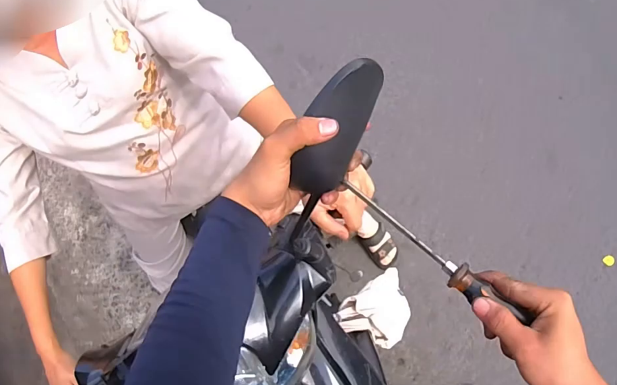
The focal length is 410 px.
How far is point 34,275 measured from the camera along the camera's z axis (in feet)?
1.842

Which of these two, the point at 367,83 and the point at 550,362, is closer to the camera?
the point at 550,362

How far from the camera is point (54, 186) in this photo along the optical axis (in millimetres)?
1956

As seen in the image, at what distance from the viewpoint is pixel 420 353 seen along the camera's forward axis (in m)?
1.292

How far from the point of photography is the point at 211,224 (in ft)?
1.133

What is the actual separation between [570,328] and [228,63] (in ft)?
1.787

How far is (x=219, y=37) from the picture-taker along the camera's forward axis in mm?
579

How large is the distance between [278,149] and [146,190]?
50.6cm

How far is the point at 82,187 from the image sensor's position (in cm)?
187.7

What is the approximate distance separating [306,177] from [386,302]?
0.595 meters

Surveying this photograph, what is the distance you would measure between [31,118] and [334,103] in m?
0.535

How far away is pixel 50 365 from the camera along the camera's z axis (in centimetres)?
52.9

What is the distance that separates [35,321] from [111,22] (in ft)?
1.571

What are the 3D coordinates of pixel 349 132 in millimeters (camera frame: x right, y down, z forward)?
(36, -54, 359)

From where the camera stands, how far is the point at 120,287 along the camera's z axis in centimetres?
160.1

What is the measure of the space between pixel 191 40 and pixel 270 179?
1.150 ft

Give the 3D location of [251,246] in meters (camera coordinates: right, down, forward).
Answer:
(-0.051, 0.047, 0.360)

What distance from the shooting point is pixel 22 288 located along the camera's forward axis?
0.549 meters

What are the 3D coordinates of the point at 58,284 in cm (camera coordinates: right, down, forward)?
(-125.8, 41.5, 170.7)
